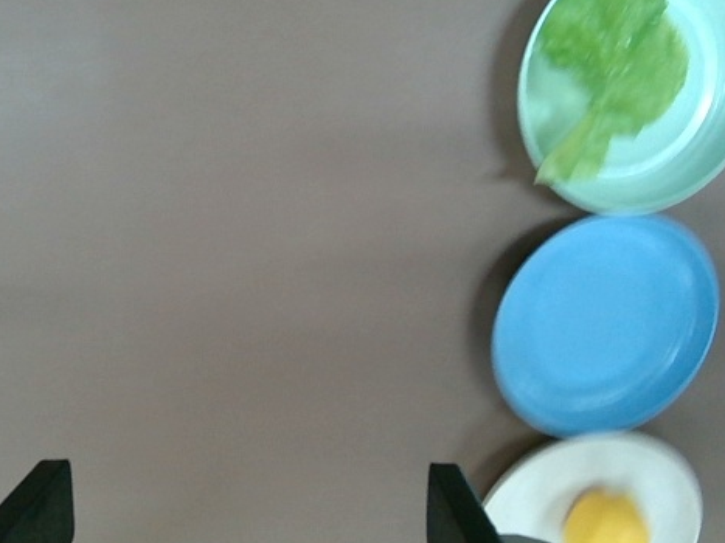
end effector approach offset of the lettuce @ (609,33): 301 mm.
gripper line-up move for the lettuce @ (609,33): 250 mm to the right, 212 mm up.
